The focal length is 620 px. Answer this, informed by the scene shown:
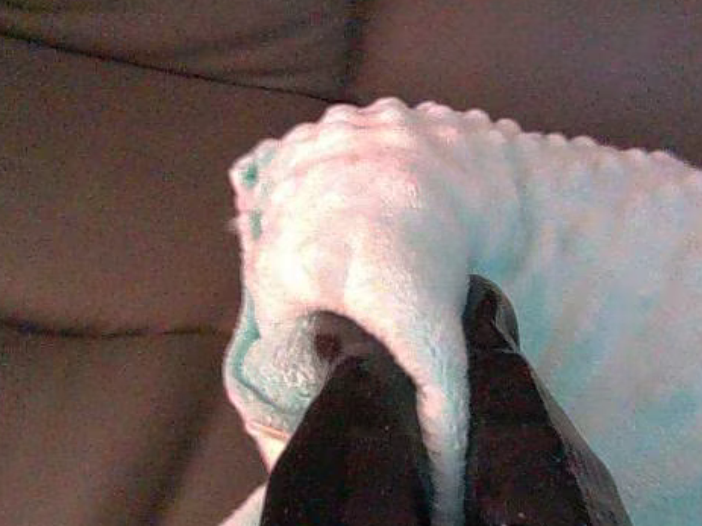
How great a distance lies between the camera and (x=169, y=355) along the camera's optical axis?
1.300 ft

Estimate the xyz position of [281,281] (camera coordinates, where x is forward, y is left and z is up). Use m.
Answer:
(0.100, 0.011, -0.003)

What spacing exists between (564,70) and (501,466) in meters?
0.518

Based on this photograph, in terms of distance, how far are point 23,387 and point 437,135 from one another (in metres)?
0.339

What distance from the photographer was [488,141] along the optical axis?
138 mm

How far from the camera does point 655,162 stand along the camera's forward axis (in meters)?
0.155

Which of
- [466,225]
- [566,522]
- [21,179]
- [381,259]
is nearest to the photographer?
[566,522]

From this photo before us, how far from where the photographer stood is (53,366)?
385 mm

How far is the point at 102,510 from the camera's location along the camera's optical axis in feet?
1.066

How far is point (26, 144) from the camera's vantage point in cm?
49.6

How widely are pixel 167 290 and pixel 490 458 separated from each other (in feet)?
1.283

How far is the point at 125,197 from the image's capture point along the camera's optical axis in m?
0.474

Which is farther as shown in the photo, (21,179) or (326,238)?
(21,179)

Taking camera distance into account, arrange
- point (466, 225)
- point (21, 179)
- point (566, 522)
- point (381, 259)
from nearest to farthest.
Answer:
point (566, 522) < point (381, 259) < point (466, 225) < point (21, 179)

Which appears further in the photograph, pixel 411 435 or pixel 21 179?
pixel 21 179

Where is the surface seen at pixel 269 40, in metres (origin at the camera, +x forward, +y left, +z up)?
(0.562, 0.073, 0.201)

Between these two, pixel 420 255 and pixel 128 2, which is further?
pixel 128 2

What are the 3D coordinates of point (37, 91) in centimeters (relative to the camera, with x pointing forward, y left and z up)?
(53.9, 27.0, 14.7)

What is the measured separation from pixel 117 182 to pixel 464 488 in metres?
0.469

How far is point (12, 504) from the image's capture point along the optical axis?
324 millimetres

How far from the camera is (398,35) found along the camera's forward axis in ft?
1.815

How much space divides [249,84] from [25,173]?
0.686 feet
